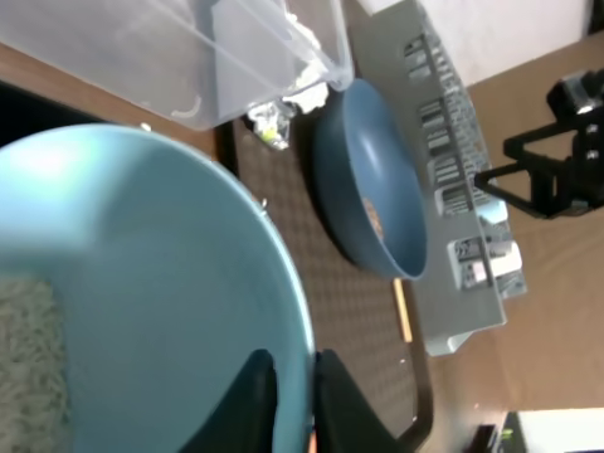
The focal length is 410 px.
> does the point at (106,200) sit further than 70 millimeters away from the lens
Yes.
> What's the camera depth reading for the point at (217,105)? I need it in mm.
221 millimeters.
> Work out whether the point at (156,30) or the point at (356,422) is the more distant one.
The point at (156,30).
